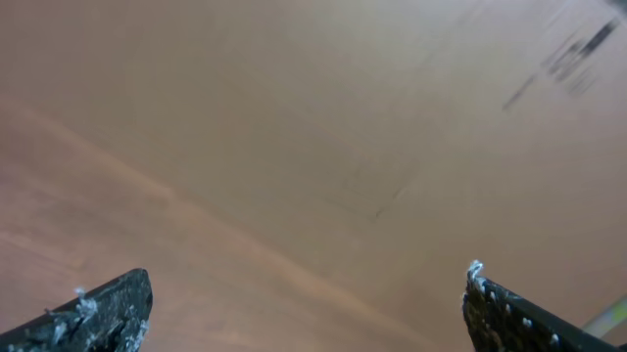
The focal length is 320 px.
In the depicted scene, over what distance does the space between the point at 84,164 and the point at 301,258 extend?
432mm

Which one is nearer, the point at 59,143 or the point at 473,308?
the point at 473,308

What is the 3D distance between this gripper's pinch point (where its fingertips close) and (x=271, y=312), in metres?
0.442

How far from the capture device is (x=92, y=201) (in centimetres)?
44.2

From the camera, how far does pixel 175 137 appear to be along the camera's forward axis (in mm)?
585

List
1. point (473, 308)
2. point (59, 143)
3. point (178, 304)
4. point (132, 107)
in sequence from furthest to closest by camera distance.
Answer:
point (132, 107) → point (59, 143) → point (178, 304) → point (473, 308)

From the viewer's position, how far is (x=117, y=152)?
1.883 feet

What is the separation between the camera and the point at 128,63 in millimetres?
536

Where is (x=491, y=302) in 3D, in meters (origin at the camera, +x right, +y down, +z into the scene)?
(0.046, 0.033, 0.083)

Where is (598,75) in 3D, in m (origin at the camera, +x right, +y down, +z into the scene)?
(0.553, -0.197, 0.615)

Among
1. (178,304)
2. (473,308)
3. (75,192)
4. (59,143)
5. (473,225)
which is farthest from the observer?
(473,225)

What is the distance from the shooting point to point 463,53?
58.2 centimetres

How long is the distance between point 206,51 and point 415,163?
44.6 centimetres

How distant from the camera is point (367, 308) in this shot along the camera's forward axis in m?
0.698

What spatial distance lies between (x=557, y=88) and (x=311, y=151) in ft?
1.640

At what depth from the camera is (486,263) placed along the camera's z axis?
0.748 metres

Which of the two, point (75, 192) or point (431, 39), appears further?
point (431, 39)

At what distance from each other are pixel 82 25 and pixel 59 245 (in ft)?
1.211

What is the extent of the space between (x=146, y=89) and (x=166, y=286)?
344mm

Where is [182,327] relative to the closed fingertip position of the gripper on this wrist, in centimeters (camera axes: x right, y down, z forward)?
(-15.6, 14.5, 27.9)

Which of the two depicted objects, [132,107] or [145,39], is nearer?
[145,39]

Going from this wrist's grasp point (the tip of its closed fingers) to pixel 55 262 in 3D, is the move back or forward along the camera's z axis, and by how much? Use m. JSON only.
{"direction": "forward", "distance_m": 0.244}

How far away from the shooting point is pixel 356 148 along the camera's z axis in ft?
2.048

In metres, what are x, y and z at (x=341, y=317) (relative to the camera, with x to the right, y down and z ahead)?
(0.051, 0.269, 0.605)

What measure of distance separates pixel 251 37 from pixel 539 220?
729 millimetres

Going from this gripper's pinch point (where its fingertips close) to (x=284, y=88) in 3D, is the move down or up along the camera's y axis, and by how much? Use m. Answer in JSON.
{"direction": "up", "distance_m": 0.193}

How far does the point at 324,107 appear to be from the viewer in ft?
1.942
